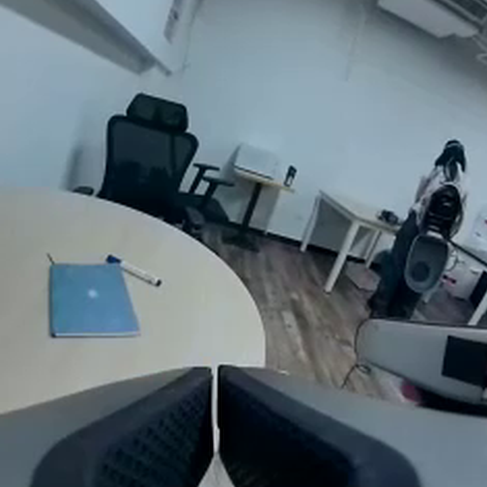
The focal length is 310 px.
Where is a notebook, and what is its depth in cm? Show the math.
Pixel: (96, 301)
Endpoints: (48, 297), (129, 297)
Span in the image = 129 - 48 = 81 px
True span ≈ 15.9 cm
Distance from the camera = focal length * true span / span in the image = 310 * 15.9 / 81 = 60.9 cm
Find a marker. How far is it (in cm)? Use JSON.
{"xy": [135, 272], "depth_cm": 71.5}
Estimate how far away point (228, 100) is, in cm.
336.6
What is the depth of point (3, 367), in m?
0.367
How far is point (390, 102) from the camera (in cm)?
335.4
